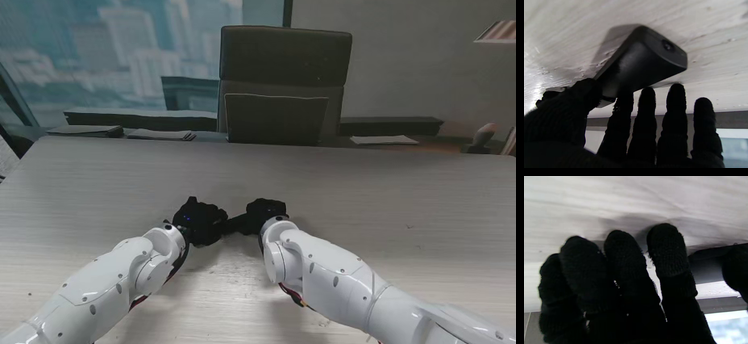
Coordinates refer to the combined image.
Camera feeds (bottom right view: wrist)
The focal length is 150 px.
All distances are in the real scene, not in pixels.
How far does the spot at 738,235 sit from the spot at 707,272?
~3.0 cm

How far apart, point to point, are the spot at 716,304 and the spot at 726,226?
roughly 55.8 cm

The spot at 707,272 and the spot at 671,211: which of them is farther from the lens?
My answer is the spot at 707,272.

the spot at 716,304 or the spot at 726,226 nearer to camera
That's the spot at 726,226.

